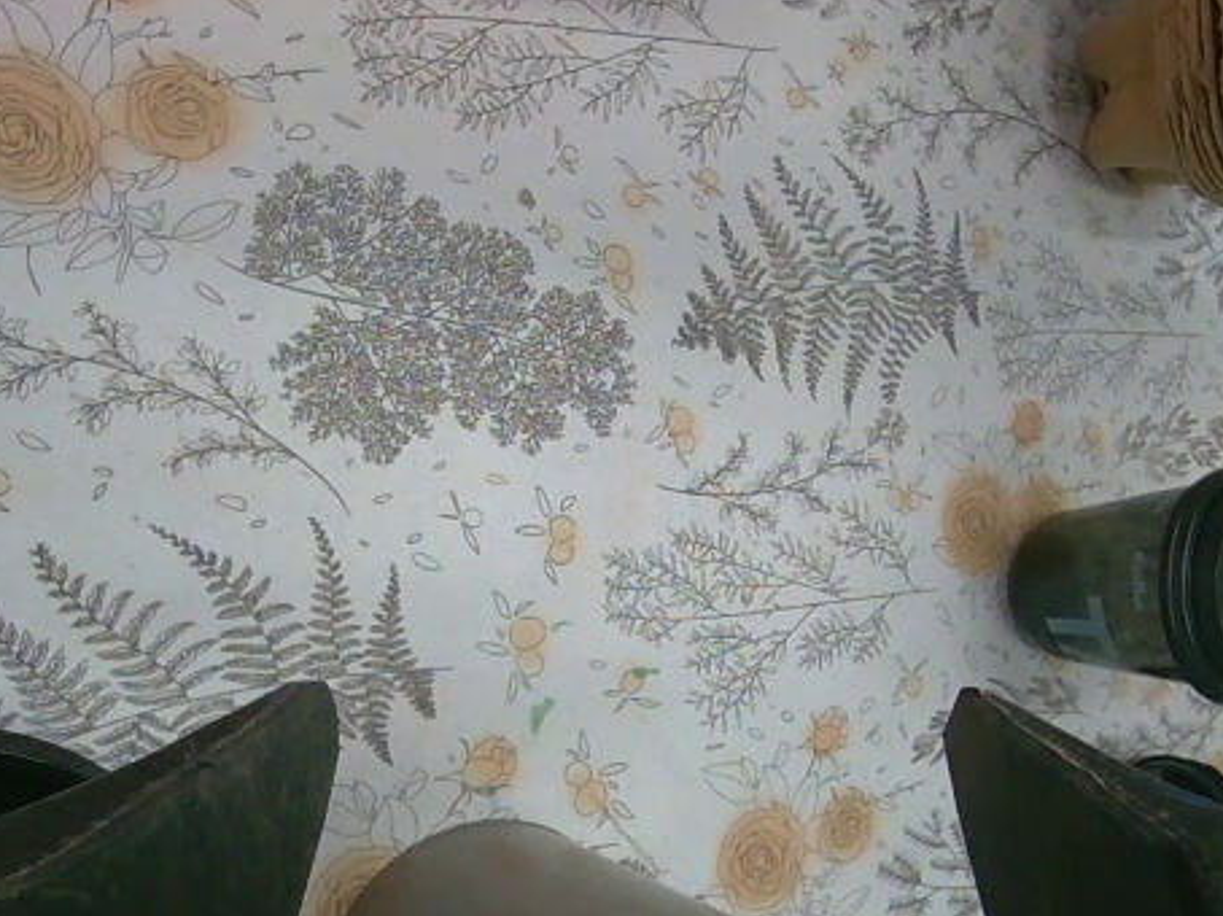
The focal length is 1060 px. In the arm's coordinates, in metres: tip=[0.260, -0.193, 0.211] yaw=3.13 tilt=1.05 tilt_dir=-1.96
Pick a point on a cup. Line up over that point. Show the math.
Cup: at (1208, 588)
Where the gripper would land: (296, 676)
Offset right in the image ≈ 0.284 m
Offset up in the image ≈ 0.030 m
Image right, in the arm's axes = (cos(yaw), sin(yaw)) = (cos(3.13), sin(3.13)) = (-1.000, 0.012)
Image up, in the arm's axes = (-sin(yaw), cos(yaw)) = (-0.012, -1.000)
Move = offset right × image right + offset up × image up = 0.284 × (-1.000, 0.012) + 0.030 × (-0.012, -1.000) = (-0.284, -0.027) m
New position = tip + move = (0.260, -0.193) + (-0.284, -0.027) = (-0.024, -0.220) m
Distance to move = √((-0.284)² + (-0.027)²) = 0.285 m
Lined up before the move (within 0.02 m)? 0.285 ≥ 0.02, so no
